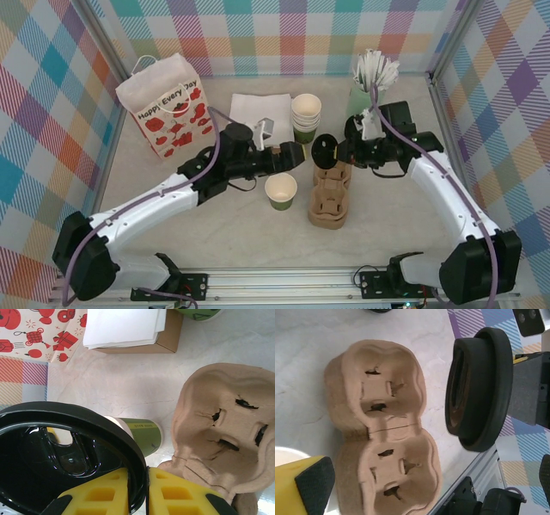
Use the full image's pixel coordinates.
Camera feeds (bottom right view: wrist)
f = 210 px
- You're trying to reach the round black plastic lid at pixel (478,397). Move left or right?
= right
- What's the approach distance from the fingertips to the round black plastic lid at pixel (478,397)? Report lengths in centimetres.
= 4.1
